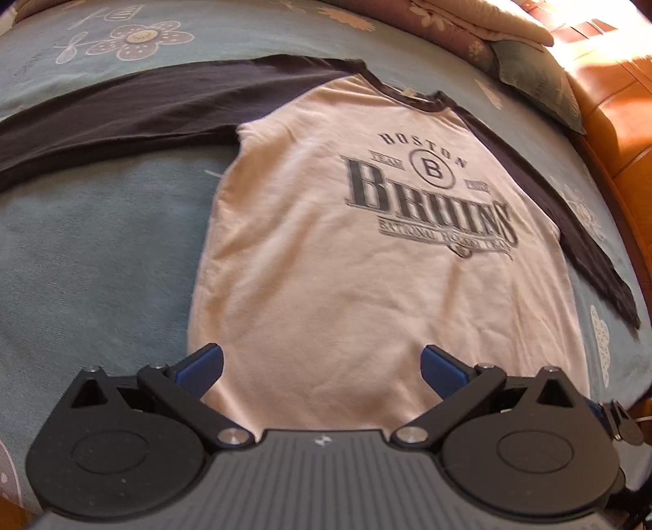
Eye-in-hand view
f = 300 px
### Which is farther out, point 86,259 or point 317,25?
Point 317,25

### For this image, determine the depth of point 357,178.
Approx. 26.7 cm

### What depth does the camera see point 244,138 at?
Approx. 21.8 cm

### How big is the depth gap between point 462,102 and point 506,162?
Approx. 6.3 cm

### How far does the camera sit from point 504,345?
Approx. 22.9 cm

